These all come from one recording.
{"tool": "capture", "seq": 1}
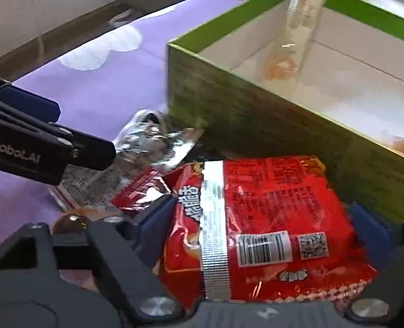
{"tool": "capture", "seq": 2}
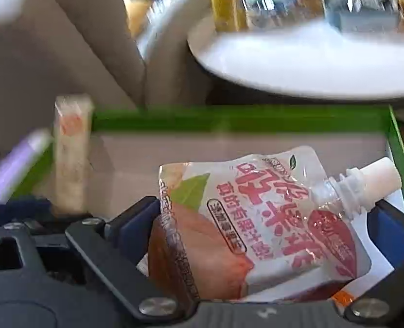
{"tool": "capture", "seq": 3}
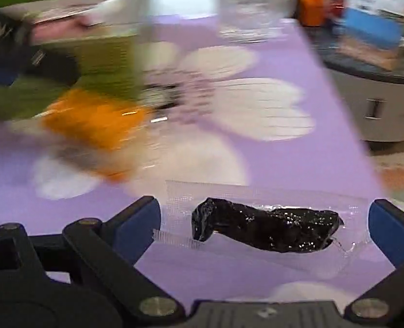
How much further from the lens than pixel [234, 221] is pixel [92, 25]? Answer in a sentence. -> It's 157 mm deeper.
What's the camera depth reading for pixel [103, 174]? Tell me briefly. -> 238 mm.
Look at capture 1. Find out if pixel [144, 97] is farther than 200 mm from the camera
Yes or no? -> Yes
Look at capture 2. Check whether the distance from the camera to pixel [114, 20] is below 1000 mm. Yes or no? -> Yes
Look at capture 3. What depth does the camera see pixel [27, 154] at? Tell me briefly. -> Depth: 257 mm.
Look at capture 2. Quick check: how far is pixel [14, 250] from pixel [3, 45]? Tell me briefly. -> Around 481 mm.
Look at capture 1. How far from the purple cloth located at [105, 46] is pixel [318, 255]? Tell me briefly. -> Looks like 303 mm.
